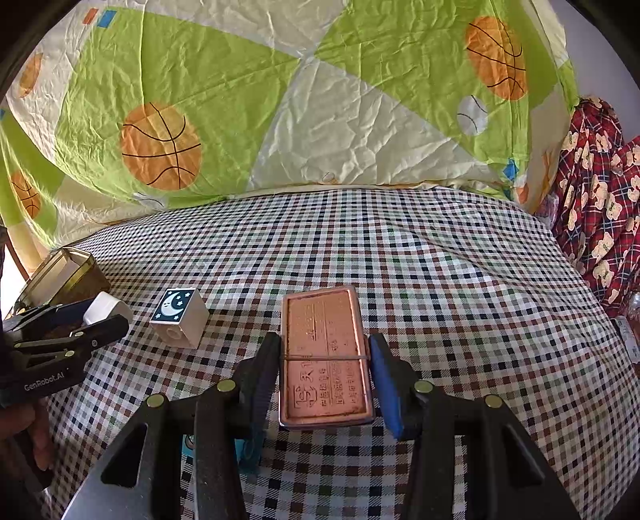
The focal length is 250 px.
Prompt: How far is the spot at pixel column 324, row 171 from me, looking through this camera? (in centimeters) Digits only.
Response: 33.6

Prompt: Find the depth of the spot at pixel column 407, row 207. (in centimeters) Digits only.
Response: 30.9

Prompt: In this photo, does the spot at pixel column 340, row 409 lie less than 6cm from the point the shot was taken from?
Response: no

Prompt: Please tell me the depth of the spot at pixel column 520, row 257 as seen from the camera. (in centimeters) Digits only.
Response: 22.3

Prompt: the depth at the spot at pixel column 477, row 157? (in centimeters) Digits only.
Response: 30.4

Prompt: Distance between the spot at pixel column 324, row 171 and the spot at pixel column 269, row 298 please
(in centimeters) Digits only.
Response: 22.2

